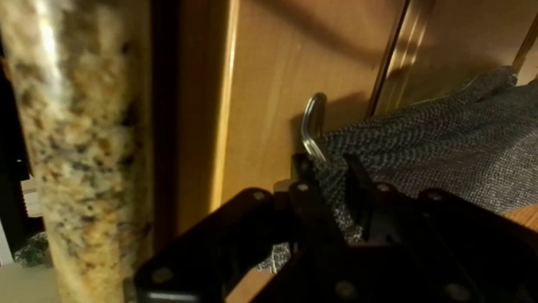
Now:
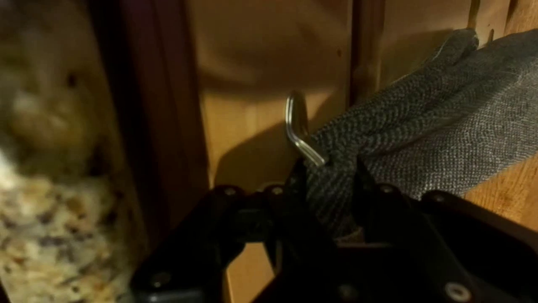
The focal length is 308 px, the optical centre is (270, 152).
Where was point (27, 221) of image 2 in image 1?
[67, 147]
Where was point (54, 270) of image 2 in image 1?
[77, 188]
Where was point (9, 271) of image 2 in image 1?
[45, 180]
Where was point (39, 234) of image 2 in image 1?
[73, 159]
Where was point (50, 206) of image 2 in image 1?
[86, 140]
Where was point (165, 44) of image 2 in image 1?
[207, 26]
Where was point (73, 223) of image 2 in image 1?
[100, 157]
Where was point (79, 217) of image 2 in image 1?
[105, 154]
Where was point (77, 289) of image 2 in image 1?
[91, 208]
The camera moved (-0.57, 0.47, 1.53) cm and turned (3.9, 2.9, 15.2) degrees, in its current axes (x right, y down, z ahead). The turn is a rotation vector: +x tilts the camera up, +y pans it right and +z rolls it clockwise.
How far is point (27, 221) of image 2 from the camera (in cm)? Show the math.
In image 1: (67, 147)
Lens distortion: small
Without the rotation = (67, 147) rotated by (-3.9, -2.9, -15.2) degrees = (51, 226)
Disparity in x = 51 - 27 = 24 px
Pixels from centre = 51 - 270 = -219 px
Depth = (focal length * move right - pixels from centre * move ahead) / disparity = (308 * (-0.57) - (-219) * 1.53) / 24 = (-175.56 - (-335.07)) / 24 = 159.51 / 24 = 6.6 cm
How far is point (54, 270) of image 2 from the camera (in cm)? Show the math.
In image 1: (77, 188)
Lens distortion: small
Without the rotation = (77, 188) rotated by (-3.9, -2.9, -15.2) degrees = (71, 265)
Disparity in x = 71 - 54 = 17 px
Pixels from centre = 71 - 270 = -199 px
Depth = (focal length * move right - pixels from centre * move ahead) / disparity = (308 * (-0.57) - (-199) * 1.53) / 17 = (-175.56 - (-304.47)) / 17 = 128.91 / 17 = 7.6 cm
